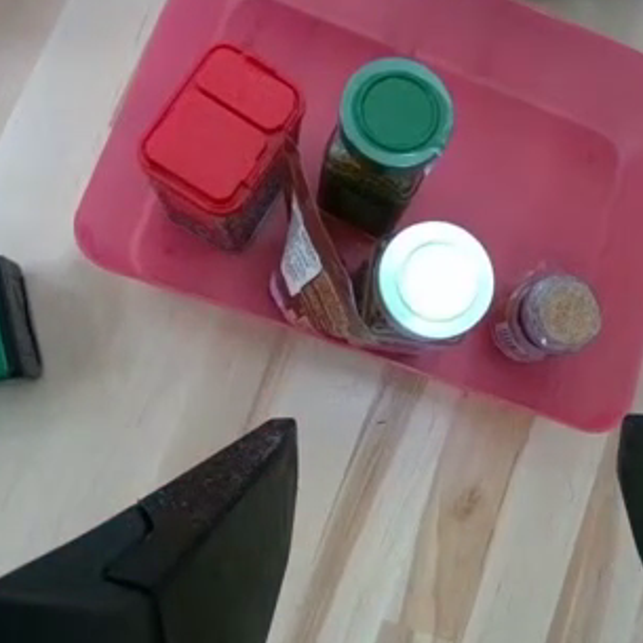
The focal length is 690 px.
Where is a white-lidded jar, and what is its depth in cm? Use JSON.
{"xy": [435, 281], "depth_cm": 25.5}
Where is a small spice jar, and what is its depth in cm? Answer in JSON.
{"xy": [553, 315], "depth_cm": 31.7}
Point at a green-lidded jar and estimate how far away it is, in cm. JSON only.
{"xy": [395, 131], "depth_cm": 25.9}
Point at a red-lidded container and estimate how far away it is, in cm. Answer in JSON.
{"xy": [220, 133], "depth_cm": 27.2}
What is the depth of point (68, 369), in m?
0.33
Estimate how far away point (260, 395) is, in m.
0.34
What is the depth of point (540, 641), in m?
0.36
